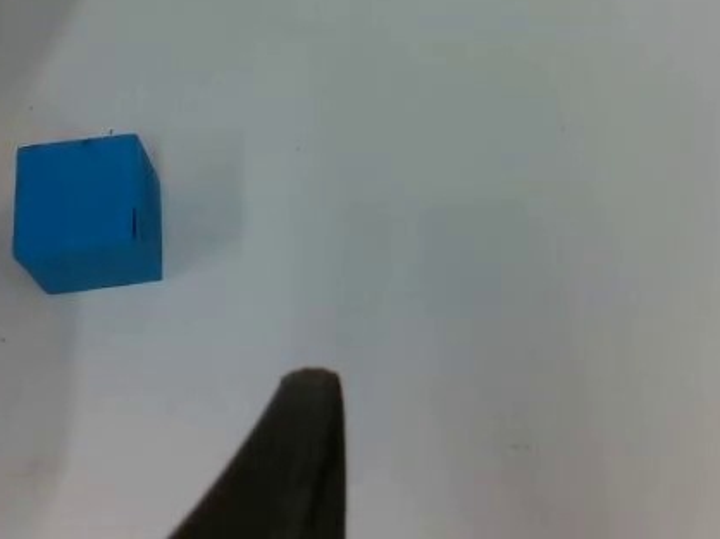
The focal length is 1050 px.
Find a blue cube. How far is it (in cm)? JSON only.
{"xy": [90, 212], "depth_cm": 43.1}
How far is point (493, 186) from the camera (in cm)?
48.9
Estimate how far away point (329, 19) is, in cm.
53.5
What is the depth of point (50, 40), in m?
0.533
